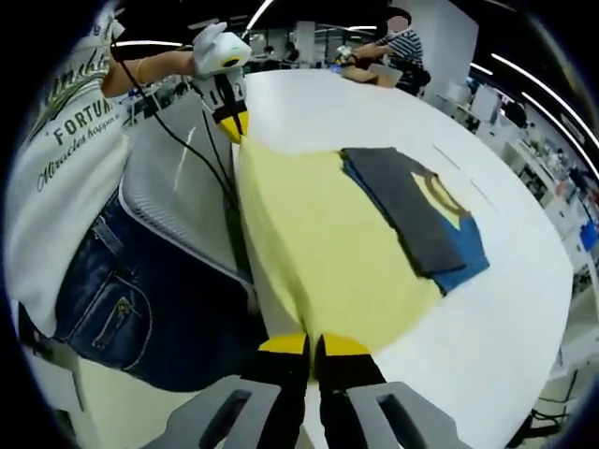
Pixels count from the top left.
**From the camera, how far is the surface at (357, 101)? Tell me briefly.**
The distance between the lens and the surface at (357, 101) is 65.2 centimeters.

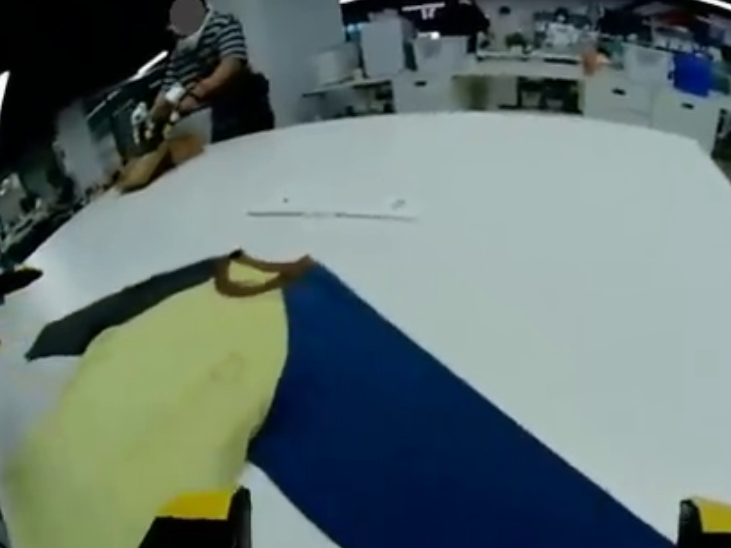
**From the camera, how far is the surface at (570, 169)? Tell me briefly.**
The distance between the lens and the surface at (570, 169) is 49.9 centimeters.

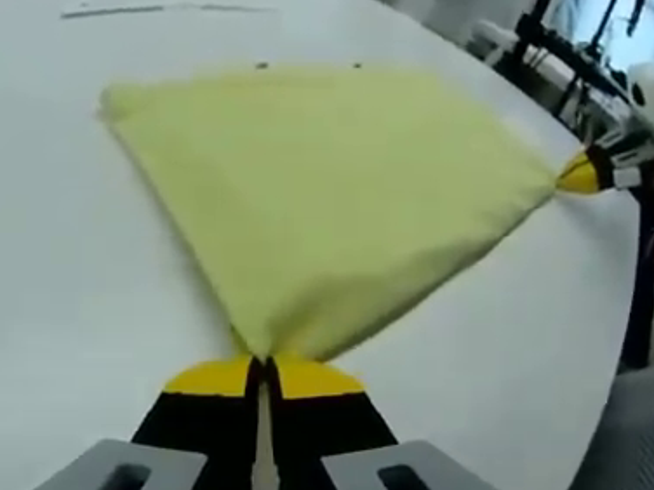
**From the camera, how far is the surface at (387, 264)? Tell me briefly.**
The distance between the lens and the surface at (387, 264) is 17.4 centimeters.

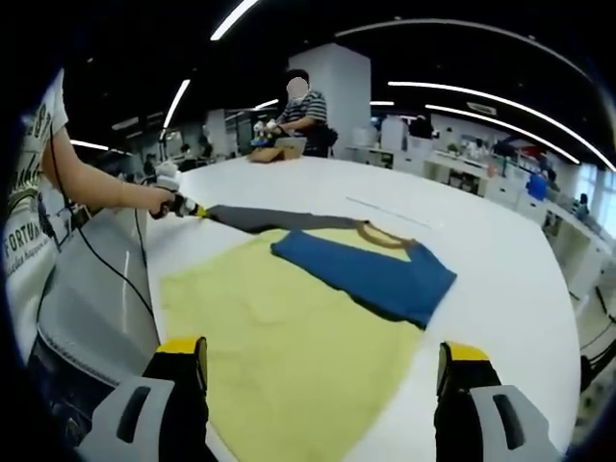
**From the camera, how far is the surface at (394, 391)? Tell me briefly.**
The distance between the lens and the surface at (394, 391) is 15.4 centimeters.

